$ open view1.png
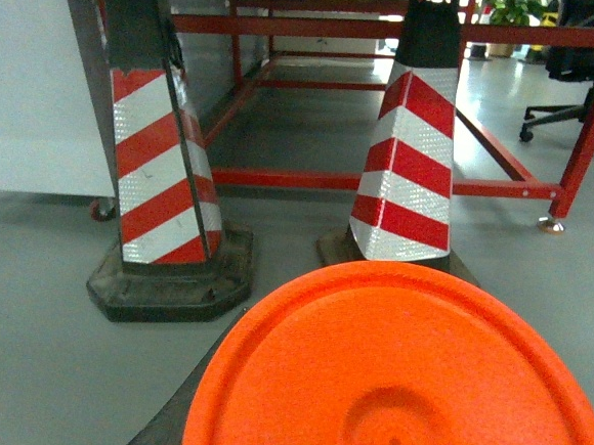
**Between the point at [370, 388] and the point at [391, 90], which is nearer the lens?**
the point at [370, 388]

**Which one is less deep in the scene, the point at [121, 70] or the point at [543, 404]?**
the point at [543, 404]

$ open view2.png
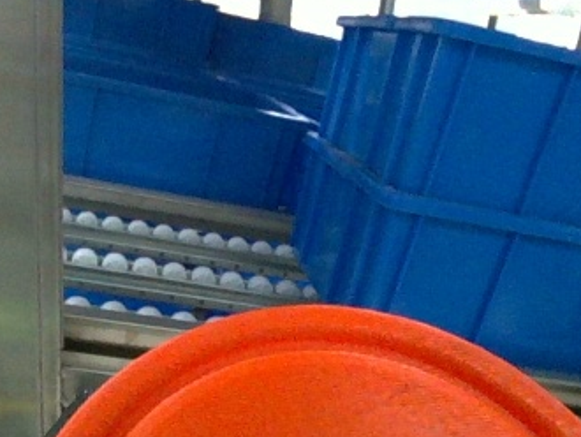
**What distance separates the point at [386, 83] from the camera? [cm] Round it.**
approx. 76 cm

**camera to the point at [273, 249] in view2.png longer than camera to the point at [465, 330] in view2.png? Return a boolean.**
true

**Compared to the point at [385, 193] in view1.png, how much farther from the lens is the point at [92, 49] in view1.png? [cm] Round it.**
approx. 17 cm

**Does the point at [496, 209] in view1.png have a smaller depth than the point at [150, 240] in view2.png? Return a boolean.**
false

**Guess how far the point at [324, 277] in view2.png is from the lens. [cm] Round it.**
approx. 85 cm

